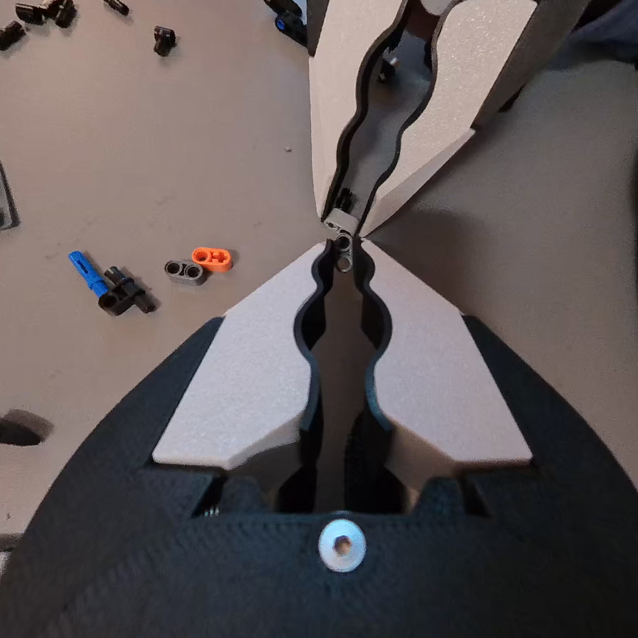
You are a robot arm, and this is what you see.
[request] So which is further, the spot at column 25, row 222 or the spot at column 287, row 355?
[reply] spot at column 25, row 222
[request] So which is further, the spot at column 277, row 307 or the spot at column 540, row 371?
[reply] spot at column 540, row 371
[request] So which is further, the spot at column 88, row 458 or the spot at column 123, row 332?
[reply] spot at column 123, row 332
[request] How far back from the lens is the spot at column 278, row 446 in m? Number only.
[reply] 0.070
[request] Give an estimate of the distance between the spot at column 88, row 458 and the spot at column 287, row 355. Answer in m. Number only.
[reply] 0.039
